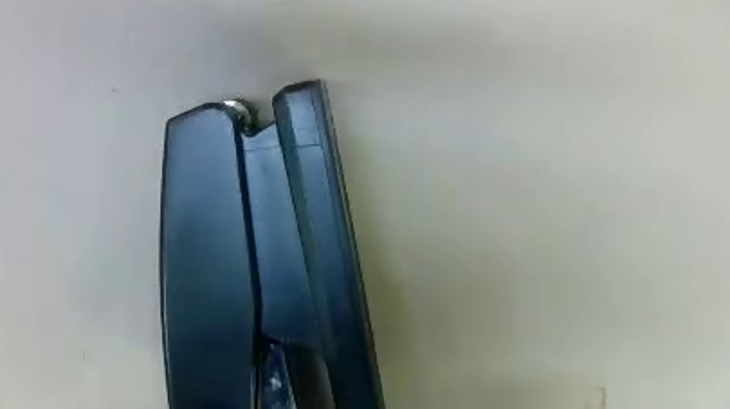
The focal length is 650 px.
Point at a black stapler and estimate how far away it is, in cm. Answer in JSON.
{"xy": [262, 296], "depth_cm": 13.6}
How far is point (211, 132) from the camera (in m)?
0.12
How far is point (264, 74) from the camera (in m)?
0.15
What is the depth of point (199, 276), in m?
0.13
